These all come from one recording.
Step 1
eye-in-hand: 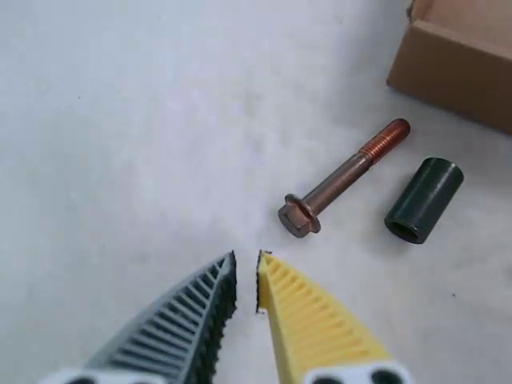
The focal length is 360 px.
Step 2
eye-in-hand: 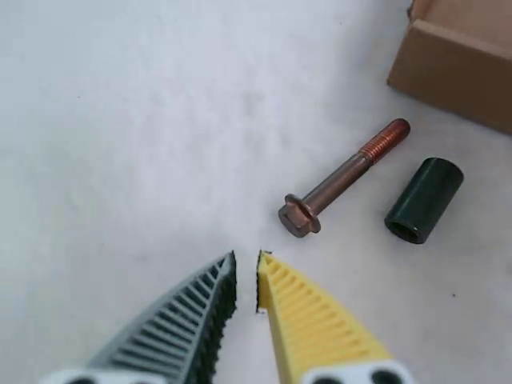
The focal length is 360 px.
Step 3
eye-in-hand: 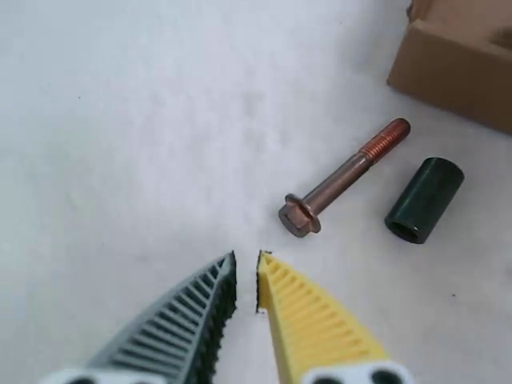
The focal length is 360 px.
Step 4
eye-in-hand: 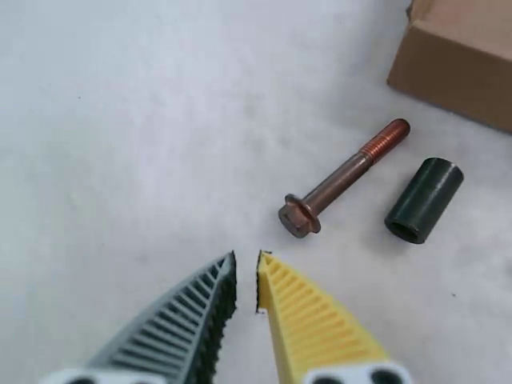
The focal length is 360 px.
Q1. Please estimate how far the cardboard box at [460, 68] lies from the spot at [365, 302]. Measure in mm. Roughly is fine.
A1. The vector from the cardboard box at [460, 68] to the spot at [365, 302] has a length of 101 mm.

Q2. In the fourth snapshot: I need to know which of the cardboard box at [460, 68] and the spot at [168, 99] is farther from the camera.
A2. Of the cardboard box at [460, 68] and the spot at [168, 99], the one farther from the camera is the spot at [168, 99].

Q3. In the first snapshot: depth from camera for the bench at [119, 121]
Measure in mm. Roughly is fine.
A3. The z-distance from the camera to the bench at [119, 121] is 179 mm.

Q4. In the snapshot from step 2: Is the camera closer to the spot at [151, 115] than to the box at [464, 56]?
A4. nope

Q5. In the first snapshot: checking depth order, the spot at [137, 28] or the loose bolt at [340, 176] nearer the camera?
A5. Between the spot at [137, 28] and the loose bolt at [340, 176], the lens is nearest to the loose bolt at [340, 176].

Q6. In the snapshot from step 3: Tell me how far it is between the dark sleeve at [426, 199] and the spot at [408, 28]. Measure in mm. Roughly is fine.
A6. The real-world distance between the dark sleeve at [426, 199] and the spot at [408, 28] is approximately 66 mm.

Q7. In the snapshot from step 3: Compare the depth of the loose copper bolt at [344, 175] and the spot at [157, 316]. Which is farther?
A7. Ranking the loose copper bolt at [344, 175] and the spot at [157, 316] by depth, the farther comes out as the loose copper bolt at [344, 175].

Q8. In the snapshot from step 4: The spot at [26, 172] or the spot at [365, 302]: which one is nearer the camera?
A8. Looking at the spot at [26, 172] and the spot at [365, 302], what sits nearer the lens is the spot at [365, 302].

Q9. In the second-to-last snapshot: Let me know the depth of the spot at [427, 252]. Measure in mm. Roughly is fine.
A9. From where the picture was taken, the spot at [427, 252] is about 152 mm away.

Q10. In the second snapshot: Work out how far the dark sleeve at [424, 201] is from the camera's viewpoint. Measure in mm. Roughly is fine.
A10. The camera depth at the dark sleeve at [424, 201] is 141 mm.

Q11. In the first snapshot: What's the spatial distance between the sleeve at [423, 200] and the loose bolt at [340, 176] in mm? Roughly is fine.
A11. In the real scene, the sleeve at [423, 200] and the loose bolt at [340, 176] are separated by 33 mm, point to point.

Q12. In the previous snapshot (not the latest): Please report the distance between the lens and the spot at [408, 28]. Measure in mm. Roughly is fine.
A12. Along the camera's viewing axis, the spot at [408, 28] is 140 mm out.

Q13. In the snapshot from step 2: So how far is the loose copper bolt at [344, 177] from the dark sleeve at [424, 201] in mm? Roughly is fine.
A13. A straight line from the loose copper bolt at [344, 177] to the dark sleeve at [424, 201] would be 33 mm long.

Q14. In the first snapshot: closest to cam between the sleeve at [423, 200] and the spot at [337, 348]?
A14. In the depth comparison of the sleeve at [423, 200] and the spot at [337, 348], the closer one is the spot at [337, 348].

